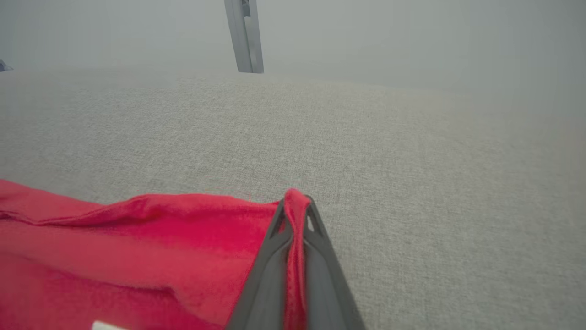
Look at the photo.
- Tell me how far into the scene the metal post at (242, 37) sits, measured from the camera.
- approx. 0.55 m
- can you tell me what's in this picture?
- a gripper is pinching a piece of bright red fabric over a plain grey surface, with part of a metal post at the top.
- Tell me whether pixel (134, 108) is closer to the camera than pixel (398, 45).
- yes
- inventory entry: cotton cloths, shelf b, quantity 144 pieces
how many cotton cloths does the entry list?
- the entry lists 144 pieces.
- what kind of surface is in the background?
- a plain grey, textured surface
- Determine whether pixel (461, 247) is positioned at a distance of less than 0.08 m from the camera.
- no
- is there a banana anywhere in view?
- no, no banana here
